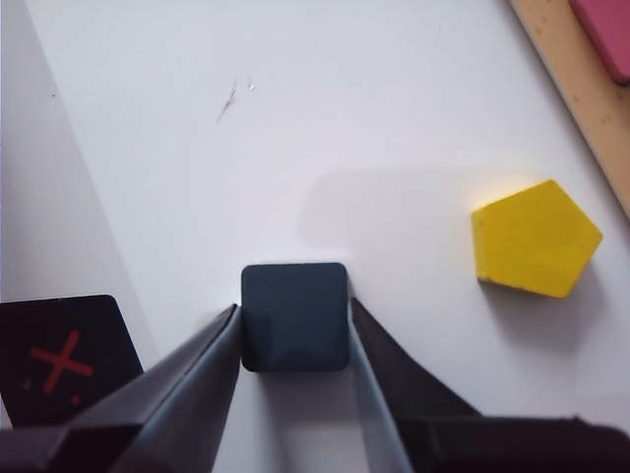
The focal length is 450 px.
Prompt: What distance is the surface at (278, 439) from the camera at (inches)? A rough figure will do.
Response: Approx. 6 inches.

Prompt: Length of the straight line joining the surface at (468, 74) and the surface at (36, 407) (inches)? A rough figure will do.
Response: Approx. 9 inches.

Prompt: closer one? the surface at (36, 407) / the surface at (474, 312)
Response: The surface at (474, 312).

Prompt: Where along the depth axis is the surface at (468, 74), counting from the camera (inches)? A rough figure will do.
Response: Approx. 6 inches.

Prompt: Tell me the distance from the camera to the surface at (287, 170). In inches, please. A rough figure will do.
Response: Approx. 6 inches.

